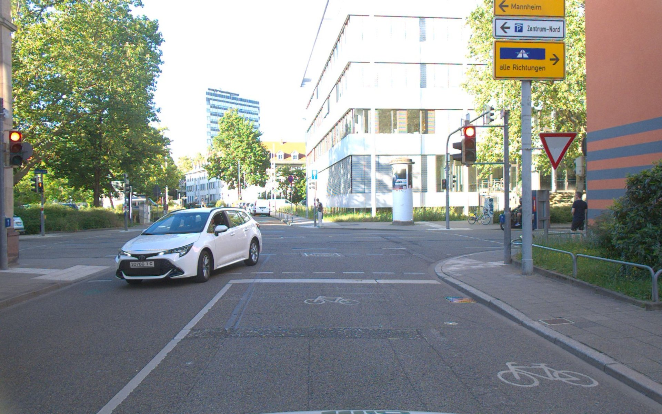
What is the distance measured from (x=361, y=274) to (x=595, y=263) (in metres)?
4.70

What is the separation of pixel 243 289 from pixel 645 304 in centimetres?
645

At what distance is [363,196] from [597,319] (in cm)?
3994

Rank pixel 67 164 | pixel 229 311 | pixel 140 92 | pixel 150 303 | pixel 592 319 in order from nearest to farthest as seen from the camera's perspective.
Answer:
1. pixel 592 319
2. pixel 229 311
3. pixel 150 303
4. pixel 140 92
5. pixel 67 164

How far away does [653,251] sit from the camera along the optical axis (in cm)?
897

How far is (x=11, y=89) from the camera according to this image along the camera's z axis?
14.4 meters

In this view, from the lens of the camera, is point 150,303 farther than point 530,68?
No

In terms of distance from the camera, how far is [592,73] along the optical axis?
1705 centimetres

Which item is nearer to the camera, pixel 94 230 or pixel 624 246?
pixel 624 246

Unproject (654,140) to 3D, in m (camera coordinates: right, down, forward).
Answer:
(8.25, -1.55, 14.42)

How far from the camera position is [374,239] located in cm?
2272

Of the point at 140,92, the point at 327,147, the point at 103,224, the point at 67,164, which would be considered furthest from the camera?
the point at 327,147

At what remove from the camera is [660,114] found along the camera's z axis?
14.2 meters

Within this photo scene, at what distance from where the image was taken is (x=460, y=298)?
9.71 meters

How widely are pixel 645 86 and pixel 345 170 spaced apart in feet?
120

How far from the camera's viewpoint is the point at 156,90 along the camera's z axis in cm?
3559

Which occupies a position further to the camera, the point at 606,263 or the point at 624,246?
the point at 606,263

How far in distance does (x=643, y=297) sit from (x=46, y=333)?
8.20 metres

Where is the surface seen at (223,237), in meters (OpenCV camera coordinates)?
(-2.47, 0.70, 12.21)

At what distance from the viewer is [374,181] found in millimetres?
43297

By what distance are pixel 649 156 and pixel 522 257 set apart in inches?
191

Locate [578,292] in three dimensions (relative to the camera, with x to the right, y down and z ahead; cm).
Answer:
(392, 138, 902)

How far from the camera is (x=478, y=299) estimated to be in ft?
31.5
